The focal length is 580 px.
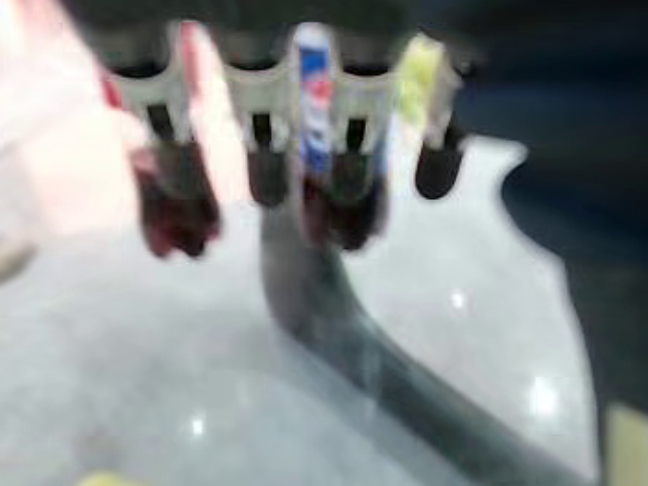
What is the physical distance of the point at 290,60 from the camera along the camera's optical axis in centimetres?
12.6

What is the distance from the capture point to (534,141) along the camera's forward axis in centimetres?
5.5

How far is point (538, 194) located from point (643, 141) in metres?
0.01

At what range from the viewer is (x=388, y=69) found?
4.94 inches

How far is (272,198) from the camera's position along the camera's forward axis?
16.4cm

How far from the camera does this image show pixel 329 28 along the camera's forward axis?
0.09 metres

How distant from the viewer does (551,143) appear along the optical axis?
0.05 meters

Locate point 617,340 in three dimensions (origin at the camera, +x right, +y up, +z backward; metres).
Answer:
(0.026, -0.009, -0.051)

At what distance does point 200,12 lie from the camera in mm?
83

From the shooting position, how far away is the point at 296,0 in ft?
0.26

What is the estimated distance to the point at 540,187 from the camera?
2.25 inches

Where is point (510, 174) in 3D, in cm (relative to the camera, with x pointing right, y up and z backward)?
(1.9, 0.7, -6.2)

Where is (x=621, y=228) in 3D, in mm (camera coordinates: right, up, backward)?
(25, 1, -50)
